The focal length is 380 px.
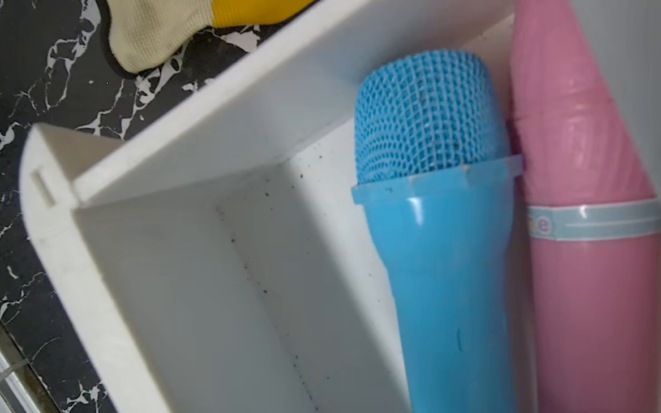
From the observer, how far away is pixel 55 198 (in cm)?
10.4

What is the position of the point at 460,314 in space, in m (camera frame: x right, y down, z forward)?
(0.038, 0.029, 0.105)

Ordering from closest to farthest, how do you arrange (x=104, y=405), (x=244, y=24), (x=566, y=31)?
(x=566, y=31), (x=244, y=24), (x=104, y=405)

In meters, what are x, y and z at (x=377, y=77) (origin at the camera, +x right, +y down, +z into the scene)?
(0.014, -0.035, 0.115)

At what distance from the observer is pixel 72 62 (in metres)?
0.26

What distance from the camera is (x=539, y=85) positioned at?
0.11 metres

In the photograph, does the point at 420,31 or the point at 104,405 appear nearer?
the point at 420,31

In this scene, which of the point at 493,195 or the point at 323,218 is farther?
the point at 323,218

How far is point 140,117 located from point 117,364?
189mm

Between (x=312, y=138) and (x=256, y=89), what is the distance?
5.5 centimetres

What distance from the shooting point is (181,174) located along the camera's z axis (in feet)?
0.40

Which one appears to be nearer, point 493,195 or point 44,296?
point 493,195

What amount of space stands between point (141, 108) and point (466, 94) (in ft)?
0.70

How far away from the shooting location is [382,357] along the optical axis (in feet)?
0.51

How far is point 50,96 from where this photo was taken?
264 millimetres

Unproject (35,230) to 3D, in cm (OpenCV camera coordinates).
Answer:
(-7.6, 0.6, 10.5)

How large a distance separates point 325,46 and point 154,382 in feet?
0.29

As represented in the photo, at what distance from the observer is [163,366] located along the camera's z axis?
0.10 m

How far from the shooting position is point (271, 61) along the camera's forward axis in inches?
3.63

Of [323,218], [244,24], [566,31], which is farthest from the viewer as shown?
[244,24]

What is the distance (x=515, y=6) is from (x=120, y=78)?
0.757 ft

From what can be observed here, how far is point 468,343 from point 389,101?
69 millimetres

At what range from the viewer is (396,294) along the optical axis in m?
0.11
